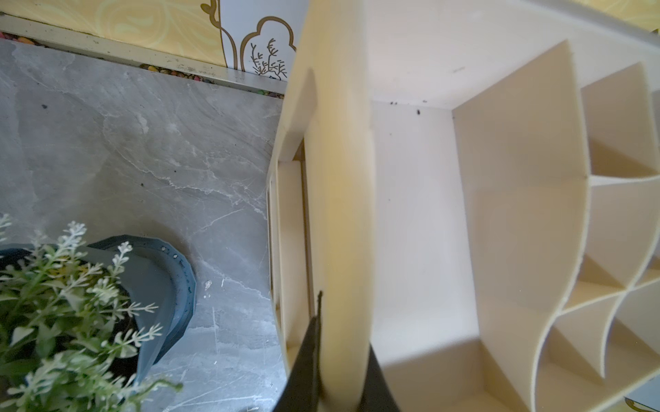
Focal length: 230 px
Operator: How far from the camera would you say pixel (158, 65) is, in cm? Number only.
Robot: 30.8
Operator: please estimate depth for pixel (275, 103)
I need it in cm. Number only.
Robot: 34.5
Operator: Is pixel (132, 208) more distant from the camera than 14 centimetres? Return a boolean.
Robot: true
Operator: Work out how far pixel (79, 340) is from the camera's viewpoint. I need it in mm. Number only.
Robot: 125
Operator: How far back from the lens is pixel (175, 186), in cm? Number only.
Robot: 28.6
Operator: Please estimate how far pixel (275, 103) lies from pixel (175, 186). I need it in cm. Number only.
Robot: 17.2
